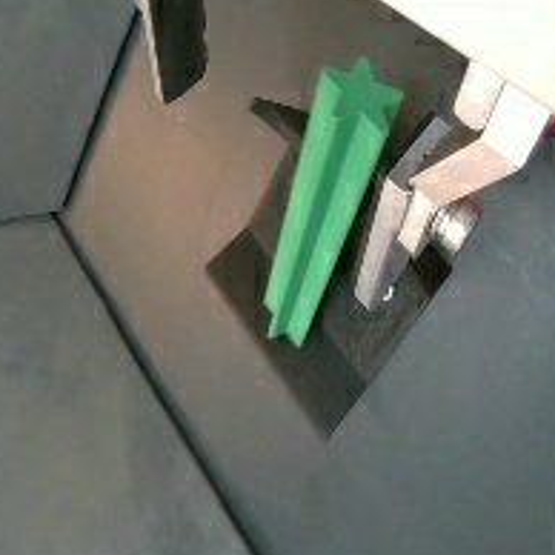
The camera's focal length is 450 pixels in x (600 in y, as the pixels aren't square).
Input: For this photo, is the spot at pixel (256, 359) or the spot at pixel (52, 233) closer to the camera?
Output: The spot at pixel (256, 359)
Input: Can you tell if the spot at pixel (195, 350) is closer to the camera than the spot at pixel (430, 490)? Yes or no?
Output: No
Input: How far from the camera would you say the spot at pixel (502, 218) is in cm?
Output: ~25.9 centimeters
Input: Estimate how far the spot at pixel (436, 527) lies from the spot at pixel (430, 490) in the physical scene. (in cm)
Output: ~1.8 centimeters
